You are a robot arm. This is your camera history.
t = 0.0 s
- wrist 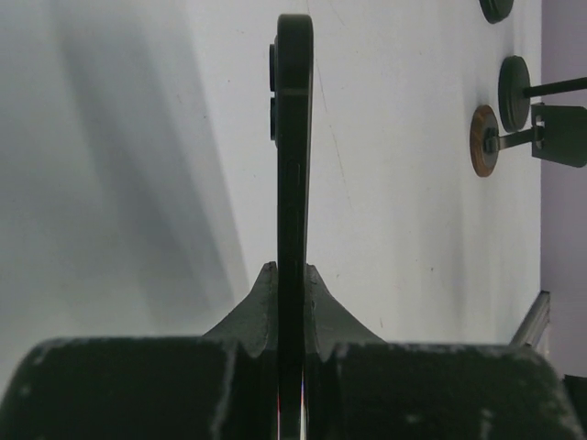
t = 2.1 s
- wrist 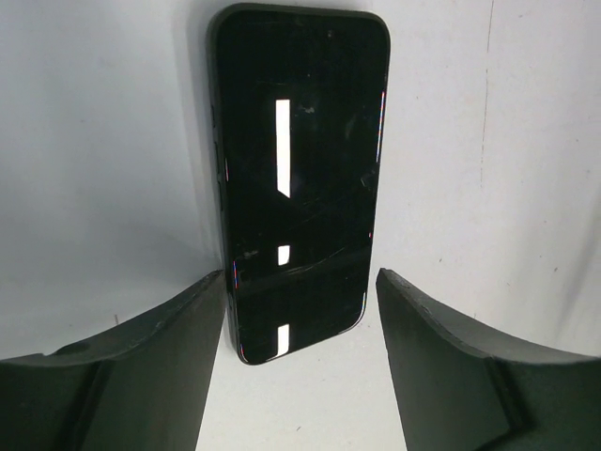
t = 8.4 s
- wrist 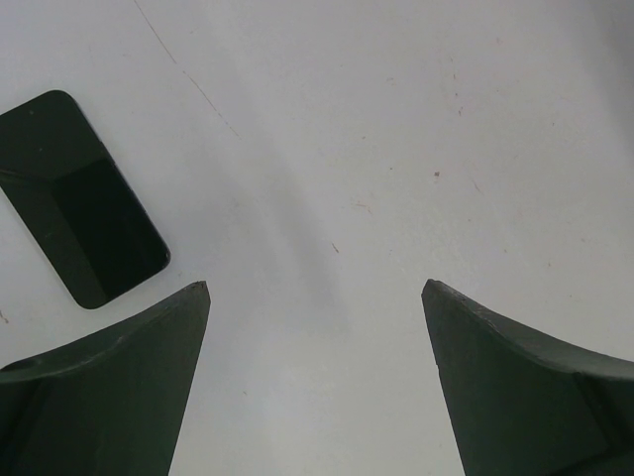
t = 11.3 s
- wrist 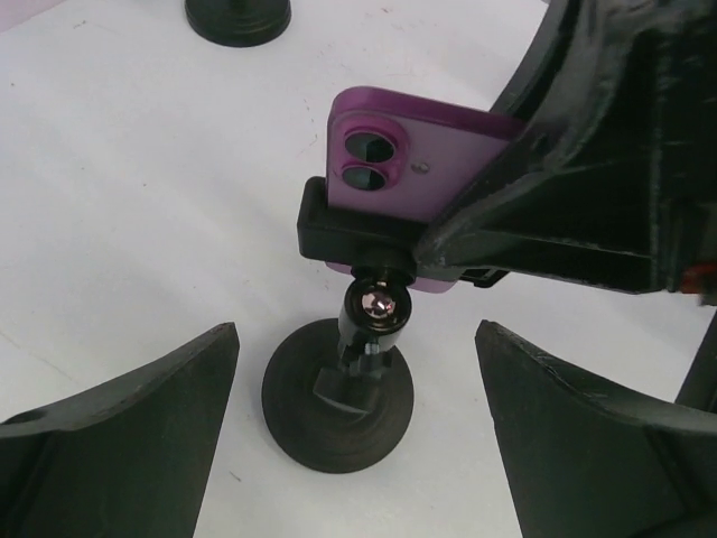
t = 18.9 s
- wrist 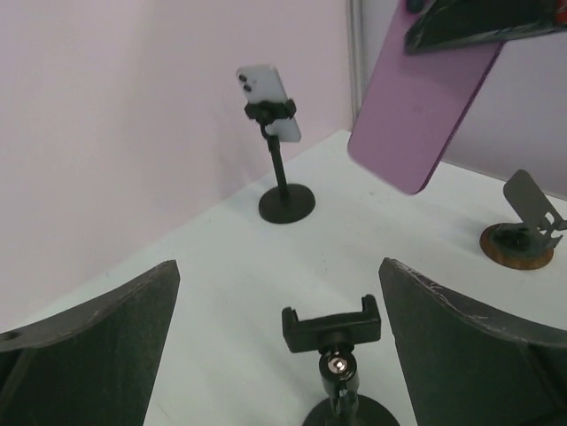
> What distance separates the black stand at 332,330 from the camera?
10.2 in
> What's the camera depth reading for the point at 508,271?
19.2 in
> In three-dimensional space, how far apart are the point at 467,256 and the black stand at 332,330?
13.9 in
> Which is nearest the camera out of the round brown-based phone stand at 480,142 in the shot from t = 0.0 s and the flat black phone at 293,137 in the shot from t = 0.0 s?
the flat black phone
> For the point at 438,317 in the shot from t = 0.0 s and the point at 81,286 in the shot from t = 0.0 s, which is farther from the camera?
the point at 438,317 in the shot from t = 0.0 s
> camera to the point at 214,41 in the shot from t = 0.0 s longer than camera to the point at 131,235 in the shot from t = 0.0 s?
yes
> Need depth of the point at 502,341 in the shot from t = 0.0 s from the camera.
23.7 in
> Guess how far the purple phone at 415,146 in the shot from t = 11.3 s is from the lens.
5.2 in
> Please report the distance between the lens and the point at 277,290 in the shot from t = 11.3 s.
14.1 in
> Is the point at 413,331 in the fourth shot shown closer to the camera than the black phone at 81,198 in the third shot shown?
no
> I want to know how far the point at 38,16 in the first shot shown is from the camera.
5.3 in
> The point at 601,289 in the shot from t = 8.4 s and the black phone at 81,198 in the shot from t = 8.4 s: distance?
16.7 in
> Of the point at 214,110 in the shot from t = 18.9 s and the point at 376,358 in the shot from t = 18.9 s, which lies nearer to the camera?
the point at 376,358 in the shot from t = 18.9 s
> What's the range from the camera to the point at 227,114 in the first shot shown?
7.6 in
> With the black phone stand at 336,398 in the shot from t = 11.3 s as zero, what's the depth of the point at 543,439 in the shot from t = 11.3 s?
-3.8 in
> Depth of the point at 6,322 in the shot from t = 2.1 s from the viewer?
4.7 in
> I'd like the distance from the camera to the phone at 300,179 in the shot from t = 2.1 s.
5.8 in
